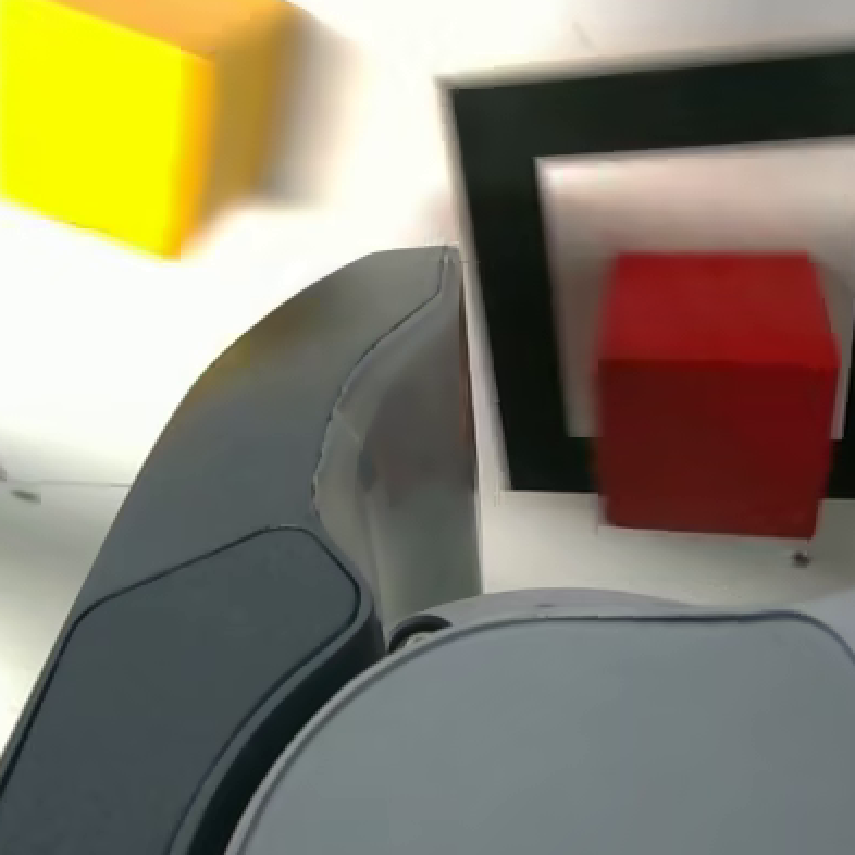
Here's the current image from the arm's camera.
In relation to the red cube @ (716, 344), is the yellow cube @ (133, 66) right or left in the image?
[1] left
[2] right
1
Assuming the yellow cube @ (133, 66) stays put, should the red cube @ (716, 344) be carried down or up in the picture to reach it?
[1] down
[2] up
2
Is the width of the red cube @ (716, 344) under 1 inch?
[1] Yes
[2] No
2
